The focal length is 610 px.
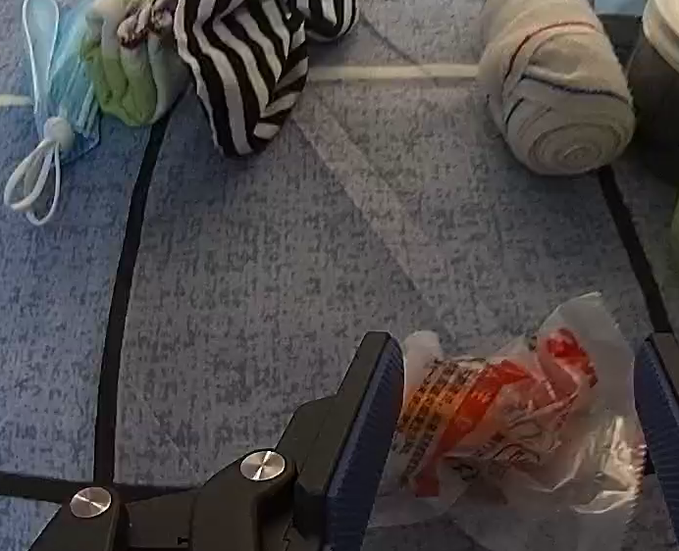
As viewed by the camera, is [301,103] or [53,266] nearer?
[53,266]

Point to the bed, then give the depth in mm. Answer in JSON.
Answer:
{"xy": [27, 322], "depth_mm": 180}

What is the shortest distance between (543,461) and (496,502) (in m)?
0.014

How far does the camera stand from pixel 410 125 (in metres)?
0.210

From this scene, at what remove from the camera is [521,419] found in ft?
0.410

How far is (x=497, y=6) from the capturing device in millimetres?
197

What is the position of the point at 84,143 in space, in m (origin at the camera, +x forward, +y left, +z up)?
(0.211, 0.099, 0.045)

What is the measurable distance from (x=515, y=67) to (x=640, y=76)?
45 mm

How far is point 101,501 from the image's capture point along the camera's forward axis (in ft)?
0.261

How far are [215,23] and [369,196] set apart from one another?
80mm

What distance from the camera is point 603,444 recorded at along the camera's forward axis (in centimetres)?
12.8

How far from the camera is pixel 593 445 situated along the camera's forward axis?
12.8cm

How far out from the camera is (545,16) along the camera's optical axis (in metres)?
0.177

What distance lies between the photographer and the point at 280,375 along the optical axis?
0.545 feet

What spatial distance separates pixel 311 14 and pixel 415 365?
0.154 m

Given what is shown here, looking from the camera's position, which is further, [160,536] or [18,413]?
[18,413]

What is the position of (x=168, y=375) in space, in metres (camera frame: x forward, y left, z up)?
(0.167, 0.050, -0.029)

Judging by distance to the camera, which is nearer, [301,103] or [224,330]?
[224,330]
